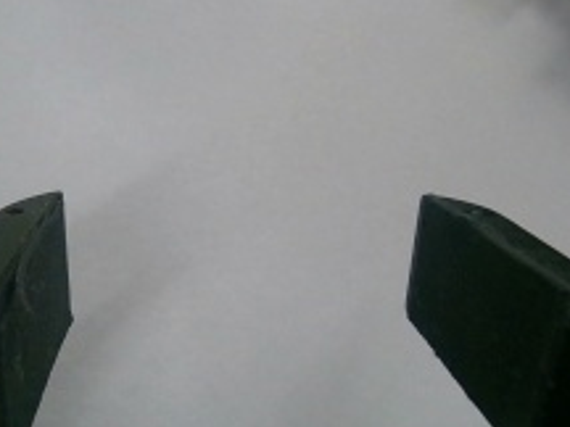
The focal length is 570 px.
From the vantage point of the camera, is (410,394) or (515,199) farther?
(515,199)

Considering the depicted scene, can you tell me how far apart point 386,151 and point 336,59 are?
0.147 ft

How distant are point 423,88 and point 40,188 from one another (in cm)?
18.0

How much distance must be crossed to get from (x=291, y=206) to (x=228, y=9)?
0.09m

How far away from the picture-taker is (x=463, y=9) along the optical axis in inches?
12.66

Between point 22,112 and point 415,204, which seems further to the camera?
point 415,204

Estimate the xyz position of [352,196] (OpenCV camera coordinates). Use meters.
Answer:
(0.023, -0.006, 0.214)

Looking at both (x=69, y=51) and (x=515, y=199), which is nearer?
(x=69, y=51)

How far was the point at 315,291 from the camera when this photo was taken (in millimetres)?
186

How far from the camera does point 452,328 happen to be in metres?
0.10

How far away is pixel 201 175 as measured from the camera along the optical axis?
0.601 ft

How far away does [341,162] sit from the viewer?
22.0 centimetres

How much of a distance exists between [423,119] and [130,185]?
0.14 meters

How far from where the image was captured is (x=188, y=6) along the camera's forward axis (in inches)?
8.48

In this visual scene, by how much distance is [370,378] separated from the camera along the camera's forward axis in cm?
18.2

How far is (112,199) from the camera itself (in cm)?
16.3

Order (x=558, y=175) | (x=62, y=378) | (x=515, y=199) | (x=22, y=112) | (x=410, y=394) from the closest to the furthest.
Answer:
(x=62, y=378) → (x=22, y=112) → (x=410, y=394) → (x=515, y=199) → (x=558, y=175)

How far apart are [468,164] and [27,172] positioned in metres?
0.18

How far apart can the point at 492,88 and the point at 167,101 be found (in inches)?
6.96

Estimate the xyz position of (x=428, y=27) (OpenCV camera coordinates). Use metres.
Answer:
(0.068, -0.090, 0.296)

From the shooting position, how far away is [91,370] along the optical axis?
0.452ft

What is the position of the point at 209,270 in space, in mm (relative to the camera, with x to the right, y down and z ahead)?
(-23, 17, 169)

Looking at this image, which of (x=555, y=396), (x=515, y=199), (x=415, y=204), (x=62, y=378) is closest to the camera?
(x=555, y=396)
